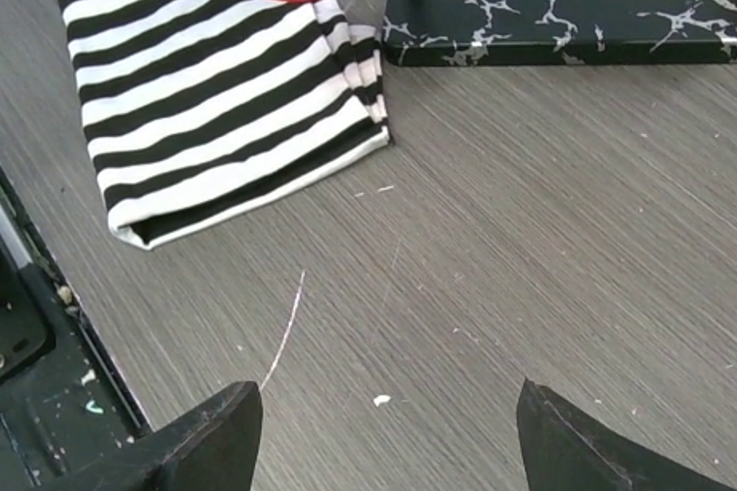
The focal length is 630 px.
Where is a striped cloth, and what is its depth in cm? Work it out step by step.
Pixel: (225, 96)
Endpoints: (79, 109), (374, 31)
Apparent size = √((374 − 79)² + (109 − 31)²) = 305 px
Physical size ≈ 21.9 cm
Distance = focal length × physical size ÷ apparent size = 630 × 21.9 ÷ 305 = 45.2 cm
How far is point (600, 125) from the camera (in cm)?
39.2
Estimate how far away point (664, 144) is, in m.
0.38
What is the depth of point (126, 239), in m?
0.40
